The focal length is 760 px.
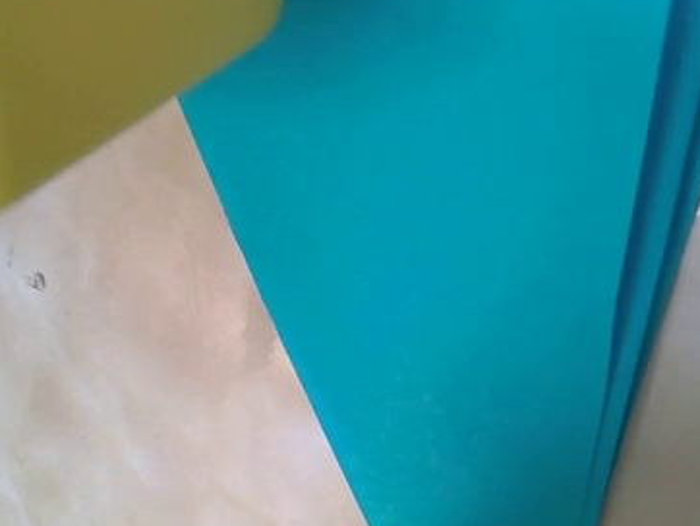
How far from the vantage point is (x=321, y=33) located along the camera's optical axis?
93 millimetres

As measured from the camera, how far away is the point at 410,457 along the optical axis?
91mm

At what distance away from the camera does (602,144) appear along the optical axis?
2.88 inches

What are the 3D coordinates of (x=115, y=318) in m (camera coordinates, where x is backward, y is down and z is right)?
(-0.130, 0.009, -0.038)

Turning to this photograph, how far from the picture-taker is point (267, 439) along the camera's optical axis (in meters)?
0.107

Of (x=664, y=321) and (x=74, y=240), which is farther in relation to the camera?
(x=74, y=240)

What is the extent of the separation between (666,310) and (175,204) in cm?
7.5

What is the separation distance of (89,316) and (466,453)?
0.250 feet

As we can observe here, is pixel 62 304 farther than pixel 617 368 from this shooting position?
Yes

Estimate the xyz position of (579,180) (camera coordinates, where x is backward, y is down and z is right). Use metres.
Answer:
(-0.075, -0.008, 0.023)

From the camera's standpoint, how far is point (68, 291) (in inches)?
5.44

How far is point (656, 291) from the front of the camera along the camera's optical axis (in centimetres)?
7.1

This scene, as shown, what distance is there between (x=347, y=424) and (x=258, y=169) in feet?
0.116

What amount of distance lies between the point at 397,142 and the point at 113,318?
0.213 feet

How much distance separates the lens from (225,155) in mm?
107

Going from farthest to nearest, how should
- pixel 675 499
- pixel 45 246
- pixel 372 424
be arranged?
1. pixel 45 246
2. pixel 372 424
3. pixel 675 499

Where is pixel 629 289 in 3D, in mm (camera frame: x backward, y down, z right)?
(-73, 3, 28)

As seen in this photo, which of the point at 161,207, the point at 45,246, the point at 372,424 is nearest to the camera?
the point at 372,424

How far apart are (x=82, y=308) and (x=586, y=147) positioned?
9.5 cm

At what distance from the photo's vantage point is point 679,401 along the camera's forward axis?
7.0cm

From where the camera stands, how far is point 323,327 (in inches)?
3.91

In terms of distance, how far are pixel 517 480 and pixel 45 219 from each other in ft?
0.326

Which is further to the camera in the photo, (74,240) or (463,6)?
(74,240)
